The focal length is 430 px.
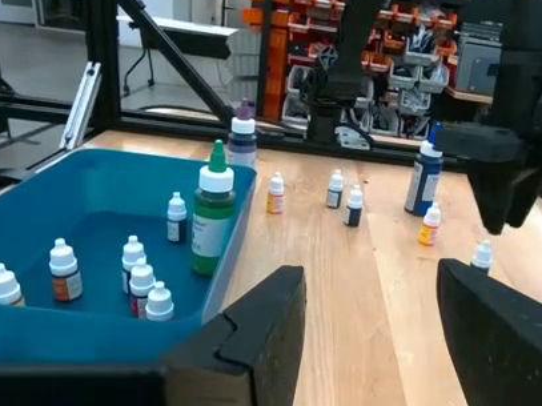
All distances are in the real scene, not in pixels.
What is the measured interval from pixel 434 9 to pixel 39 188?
2118 millimetres

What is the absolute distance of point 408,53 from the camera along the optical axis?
2082mm

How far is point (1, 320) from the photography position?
0.820 feet

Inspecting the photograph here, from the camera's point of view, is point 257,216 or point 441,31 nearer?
point 257,216

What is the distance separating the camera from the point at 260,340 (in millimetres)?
65

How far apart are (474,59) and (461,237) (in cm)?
188.2

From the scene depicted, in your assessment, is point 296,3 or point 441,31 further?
point 296,3

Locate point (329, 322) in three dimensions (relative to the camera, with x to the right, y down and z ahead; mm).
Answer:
(47, 95, 341)

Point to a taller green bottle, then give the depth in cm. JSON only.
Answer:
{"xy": [212, 217], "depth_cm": 36.1}

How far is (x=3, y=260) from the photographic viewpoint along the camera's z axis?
359 millimetres

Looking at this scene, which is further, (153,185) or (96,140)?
(96,140)

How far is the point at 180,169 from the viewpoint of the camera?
46.1cm

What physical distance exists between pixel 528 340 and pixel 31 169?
613 millimetres

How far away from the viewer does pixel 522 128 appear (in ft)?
0.992

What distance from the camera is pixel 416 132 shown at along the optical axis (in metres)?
2.294

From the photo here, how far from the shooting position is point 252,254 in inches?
16.79

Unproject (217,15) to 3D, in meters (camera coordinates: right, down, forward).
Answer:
(-0.572, -2.073, 4.873)

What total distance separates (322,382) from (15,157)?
121.73 inches
